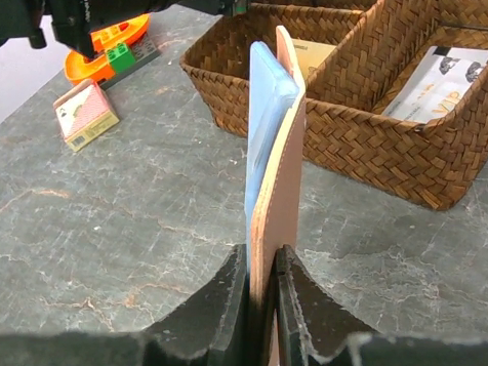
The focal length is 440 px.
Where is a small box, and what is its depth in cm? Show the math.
Position in the image: (83, 110)
Edge pixels: (61, 129), (105, 98)
Apparent span = √((105 - 61)² + (129 - 98)²) = 54 px
Physical span ≈ 6.6 cm
Depth = focal length × physical span / apparent span = 440 × 6.6 / 54 = 53.8 cm
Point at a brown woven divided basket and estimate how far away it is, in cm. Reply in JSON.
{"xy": [460, 1], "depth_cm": 38.1}
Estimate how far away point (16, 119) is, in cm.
65.4
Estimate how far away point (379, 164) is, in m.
0.30
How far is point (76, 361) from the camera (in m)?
0.03
